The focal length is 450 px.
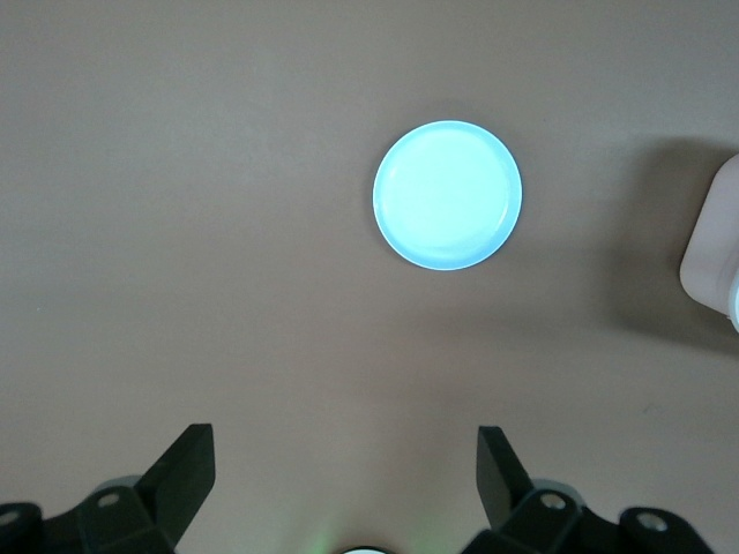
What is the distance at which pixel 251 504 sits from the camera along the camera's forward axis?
2.272ft

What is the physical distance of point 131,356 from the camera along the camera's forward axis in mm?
651

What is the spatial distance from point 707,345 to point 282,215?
599mm

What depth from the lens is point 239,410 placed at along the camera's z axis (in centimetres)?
65.9

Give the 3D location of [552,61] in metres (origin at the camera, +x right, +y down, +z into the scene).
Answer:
(0.218, -0.267, 0.539)

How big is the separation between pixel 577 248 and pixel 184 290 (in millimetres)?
537

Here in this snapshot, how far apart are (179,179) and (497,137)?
0.418 metres

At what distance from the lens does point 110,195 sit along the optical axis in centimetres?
60.4

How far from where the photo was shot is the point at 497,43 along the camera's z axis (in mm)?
538

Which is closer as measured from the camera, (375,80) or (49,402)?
(375,80)

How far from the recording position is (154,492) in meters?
0.114

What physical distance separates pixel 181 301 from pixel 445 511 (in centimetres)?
49.9

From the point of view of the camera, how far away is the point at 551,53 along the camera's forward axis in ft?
1.761

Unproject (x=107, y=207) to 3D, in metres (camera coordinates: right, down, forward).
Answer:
(-0.363, -0.102, 0.608)

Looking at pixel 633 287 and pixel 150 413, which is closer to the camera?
pixel 633 287

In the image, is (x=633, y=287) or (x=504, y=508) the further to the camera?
(x=633, y=287)

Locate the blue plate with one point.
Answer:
(447,195)

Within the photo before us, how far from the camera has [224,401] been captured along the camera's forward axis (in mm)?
658
